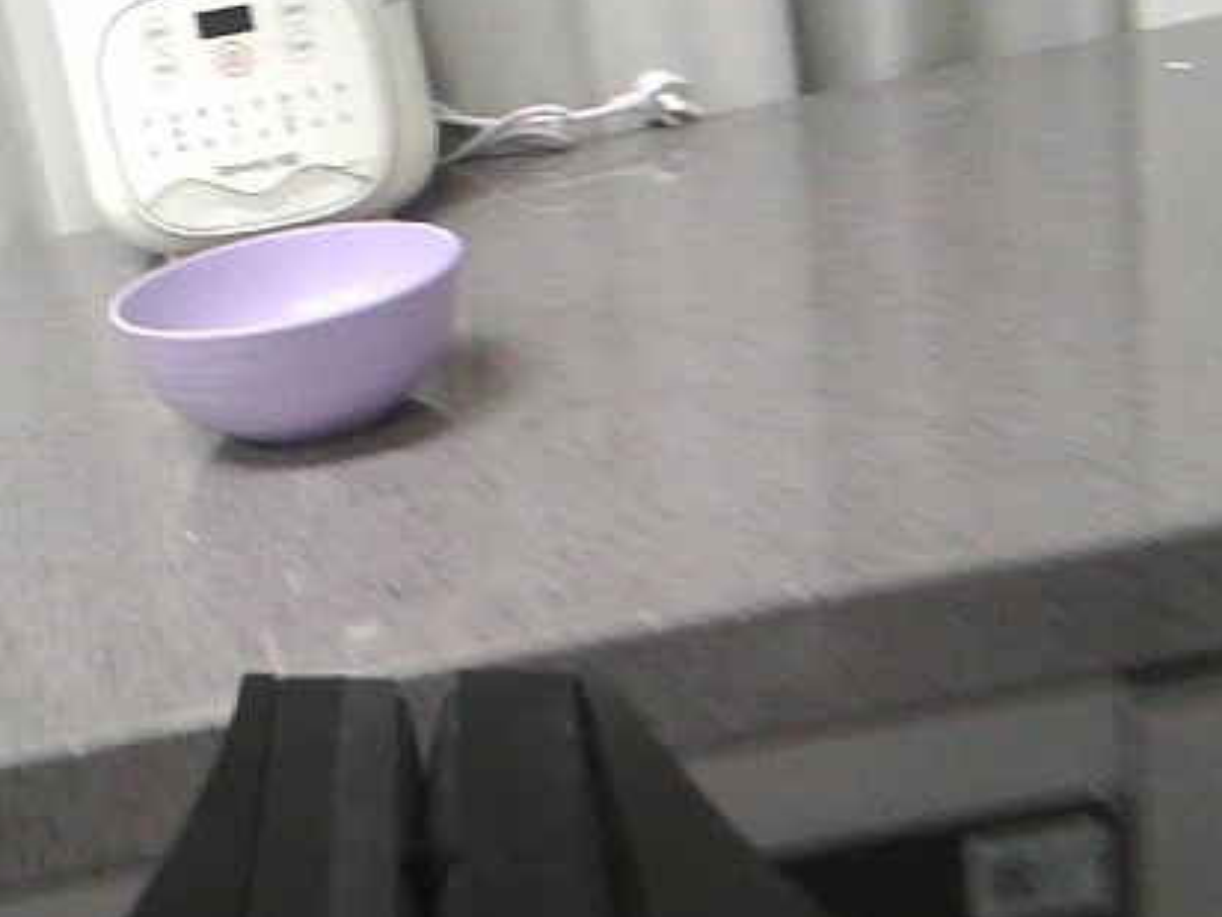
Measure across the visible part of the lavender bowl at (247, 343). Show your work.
Physical size: about 11.4 cm
Edges: (137, 364), (452, 305)
Apparent size = sqrt((452 - 137)^2 + (364 - 305)^2) = 320 px
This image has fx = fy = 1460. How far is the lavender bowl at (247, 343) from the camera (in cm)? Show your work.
Distance = focal length * physical size / apparent size = 1460 * 11.4 / 320 = 52.0 cm
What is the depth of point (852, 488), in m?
0.44
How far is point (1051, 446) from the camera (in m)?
0.44
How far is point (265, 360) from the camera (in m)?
0.50
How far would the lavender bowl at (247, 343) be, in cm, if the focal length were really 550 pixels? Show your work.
Distance = focal length * physical size / apparent size = 550 * 11.4 / 320 = 19.6 cm
